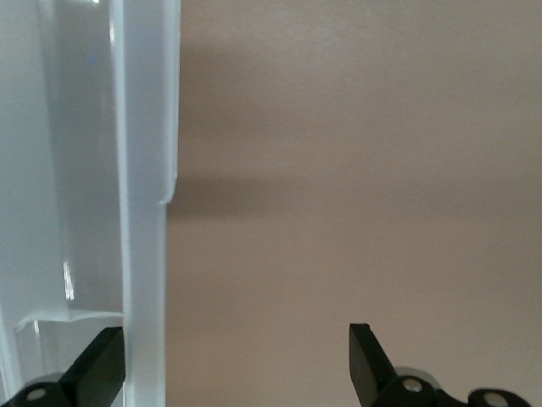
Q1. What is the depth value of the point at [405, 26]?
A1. That's 27.8 cm.

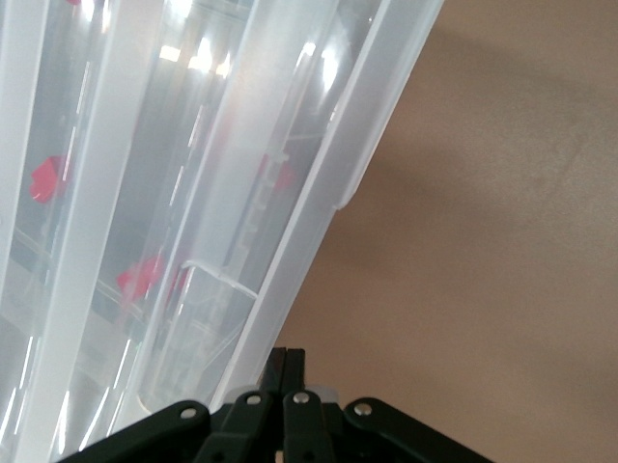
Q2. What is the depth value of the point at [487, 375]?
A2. That's 30.5 cm.

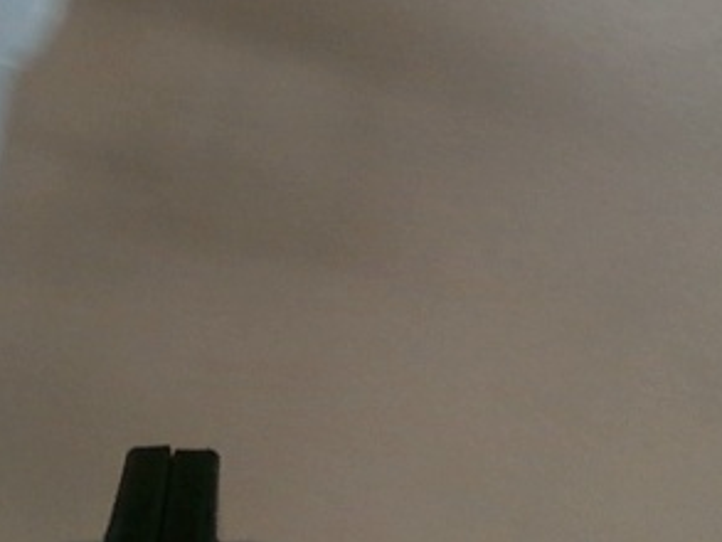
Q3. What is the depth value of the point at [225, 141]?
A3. That's 31.6 cm.

